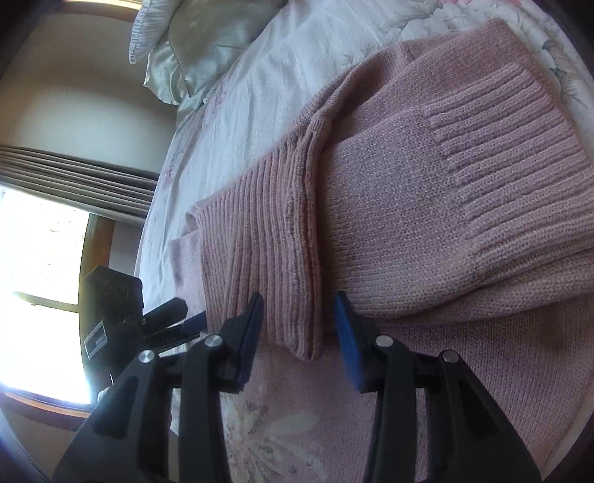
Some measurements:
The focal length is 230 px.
Input: So how far away from us is the surface at (133, 208) in this picture? A rough figure will do.
Output: 108cm
Input: which one is more distant the surface at (129, 286) or the surface at (240, 190)
Output: the surface at (129, 286)
Input: Would you say the surface at (375, 185) is behind the surface at (282, 95), depth-wise, from the camera's view? True or false?
Output: false
Input: How far does the surface at (244, 195) lie from the point of view of this shot? A rough figure will do.
Output: 18cm
Input: Camera distance of the surface at (121, 159)? A rough figure will do.
Output: 113cm
Input: Give me the direct distance from the surface at (240, 190) to the surface at (121, 159). A rough figure will do.
Output: 159cm
